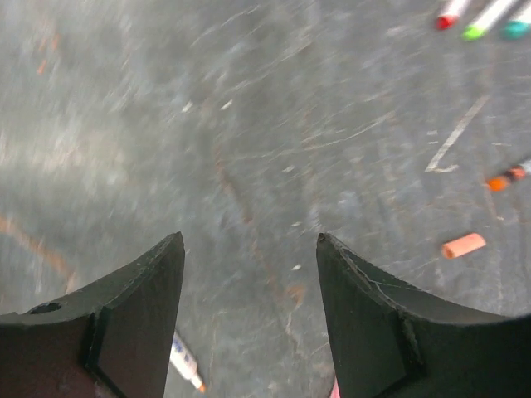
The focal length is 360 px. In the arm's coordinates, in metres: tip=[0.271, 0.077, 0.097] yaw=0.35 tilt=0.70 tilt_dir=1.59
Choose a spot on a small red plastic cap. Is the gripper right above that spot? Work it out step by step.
Small red plastic cap: pixel (445, 20)
Going straight down, the gripper lands at: (216, 195)
Offset right in the image ≈ 0.154 m
Offset up in the image ≈ 0.112 m
Image right, in the arm's axes = (cos(yaw), sin(yaw)) = (cos(0.35), sin(0.35)) = (0.939, 0.343)
Image up, in the arm's axes = (-sin(yaw), cos(yaw)) = (-0.343, 0.939)
Move = offset right * image right + offset up * image up = 0.154 * (0.939, 0.343) + 0.112 * (-0.343, 0.939) = (0.106, 0.158) m
New position = tip + move = (0.271, 0.077) + (0.106, 0.158) = (0.377, 0.235) m
Length of the move = sqrt(0.106^2 + 0.158^2) = 0.190 m
Lined up (within 0.02 m)? 0.190 >= 0.02, so no
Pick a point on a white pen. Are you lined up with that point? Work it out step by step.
White pen: pixel (184, 362)
Going straight down, the gripper lands at: (216, 195)
Offset right in the image ≈ -0.027 m
Offset up in the image ≈ -0.117 m
Image right, in the arm's axes = (cos(yaw), sin(yaw)) = (cos(0.35), sin(0.35)) = (0.939, 0.343)
Image up, in the arm's axes = (-sin(yaw), cos(yaw)) = (-0.343, 0.939)
Move = offset right * image right + offset up * image up = -0.027 * (0.939, 0.343) + (-0.117) * (-0.343, 0.939) = (0.015, -0.119) m
New position = tip + move = (0.271, 0.077) + (0.015, -0.119) = (0.286, -0.042) m
Length of the move = sqrt(0.015^2 + (-0.119)^2) = 0.120 m
Lined up (within 0.02 m)? 0.120 >= 0.02, so no
